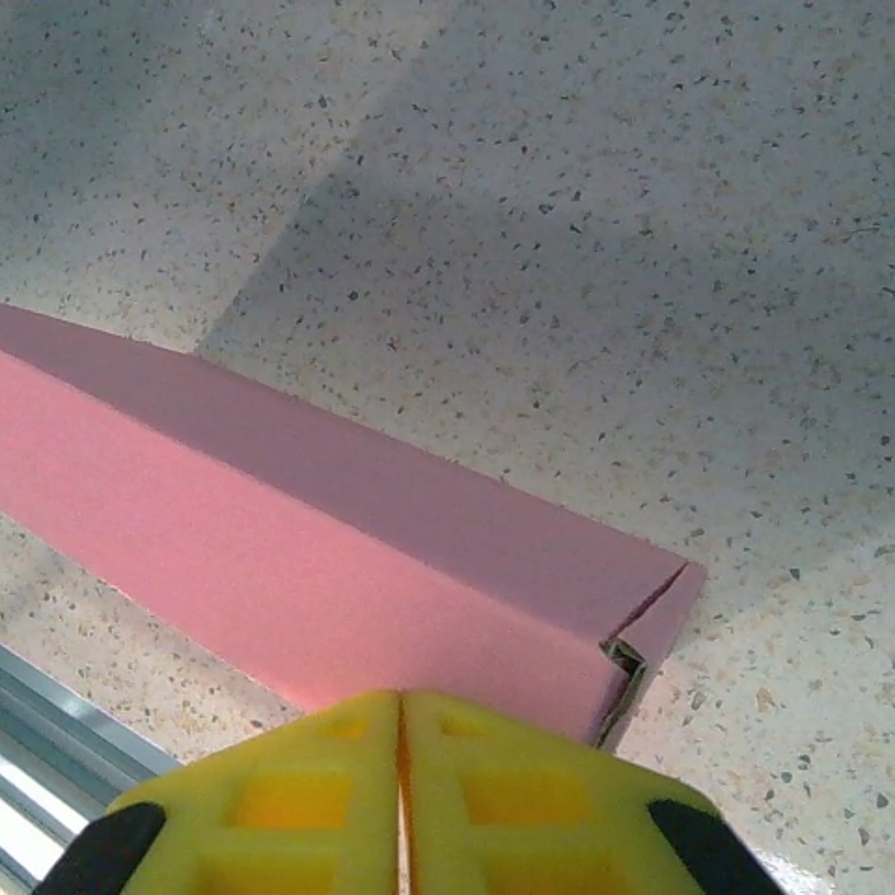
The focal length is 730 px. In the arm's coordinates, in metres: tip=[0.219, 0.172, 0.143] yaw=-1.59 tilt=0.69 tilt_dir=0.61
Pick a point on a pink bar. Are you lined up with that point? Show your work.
Pink bar: at (334, 558)
Where the gripper would land if lowered vertically: (602, 607)
Offset right in the image: about -0.011 m
Offset up in the image: about 0.021 m
Image right, in the arm's axes = (cos(yaw), sin(yaw)) = (cos(-1.59), sin(-1.59)) = (-0.019, -1.000)
Image up, in the arm's axes = (-sin(yaw), cos(yaw)) = (1.000, -0.019)
Move = offset right * image right + offset up * image up = -0.011 * (-0.019, -1.000) + 0.021 * (1.000, -0.019) = (0.021, 0.011) m
New position = tip + move = (0.219, 0.172) + (0.021, 0.011) = (0.240, 0.183) m
Distance to move = sqrt(0.021^2 + 0.011^2) = 0.024 m
Lined up (within 0.02 m)? 0.024 >= 0.02, so no
